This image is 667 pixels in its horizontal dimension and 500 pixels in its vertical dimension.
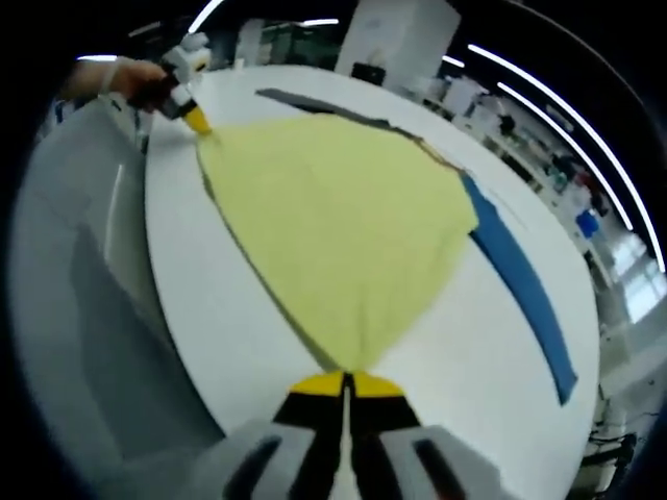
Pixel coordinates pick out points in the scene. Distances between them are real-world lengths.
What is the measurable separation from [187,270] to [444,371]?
21.5cm

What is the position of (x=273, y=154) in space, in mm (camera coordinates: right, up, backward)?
(-88, 143, -241)

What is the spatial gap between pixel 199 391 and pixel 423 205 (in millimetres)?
283

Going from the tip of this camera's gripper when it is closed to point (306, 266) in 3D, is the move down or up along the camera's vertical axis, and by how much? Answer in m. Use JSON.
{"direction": "up", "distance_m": 0.056}

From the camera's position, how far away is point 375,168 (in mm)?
269

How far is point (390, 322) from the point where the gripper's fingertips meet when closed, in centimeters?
3.9

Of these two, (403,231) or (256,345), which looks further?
(403,231)

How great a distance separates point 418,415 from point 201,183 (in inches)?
11.65

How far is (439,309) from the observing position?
0.171 metres

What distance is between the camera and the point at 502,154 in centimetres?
221.4

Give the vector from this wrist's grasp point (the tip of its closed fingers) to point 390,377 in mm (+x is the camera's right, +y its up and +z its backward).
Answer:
(21, -20, -6)

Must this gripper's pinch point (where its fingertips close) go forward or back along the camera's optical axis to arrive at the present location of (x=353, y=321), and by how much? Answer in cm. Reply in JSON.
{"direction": "forward", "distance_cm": 2.2}

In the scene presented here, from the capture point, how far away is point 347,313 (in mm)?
152

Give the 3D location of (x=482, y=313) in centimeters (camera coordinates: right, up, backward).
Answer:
(13.6, -4.5, -18.0)

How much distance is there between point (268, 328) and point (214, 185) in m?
0.166

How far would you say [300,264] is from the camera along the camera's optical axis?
0.166m

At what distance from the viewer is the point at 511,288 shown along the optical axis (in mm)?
217

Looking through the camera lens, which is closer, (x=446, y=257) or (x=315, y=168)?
(x=446, y=257)

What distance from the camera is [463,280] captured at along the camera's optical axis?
0.196 m

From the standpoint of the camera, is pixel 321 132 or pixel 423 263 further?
pixel 321 132

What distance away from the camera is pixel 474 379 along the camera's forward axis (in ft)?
0.464

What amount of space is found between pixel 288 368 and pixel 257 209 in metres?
0.139

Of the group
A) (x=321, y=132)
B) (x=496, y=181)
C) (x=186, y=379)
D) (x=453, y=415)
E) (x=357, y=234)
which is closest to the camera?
(x=186, y=379)

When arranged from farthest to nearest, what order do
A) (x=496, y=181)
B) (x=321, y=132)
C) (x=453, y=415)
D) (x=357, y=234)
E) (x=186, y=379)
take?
(x=496, y=181) > (x=321, y=132) > (x=357, y=234) > (x=453, y=415) > (x=186, y=379)

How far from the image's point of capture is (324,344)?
137mm

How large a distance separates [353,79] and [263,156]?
1156 mm

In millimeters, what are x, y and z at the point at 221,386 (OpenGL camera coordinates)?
(-76, -75, -106)
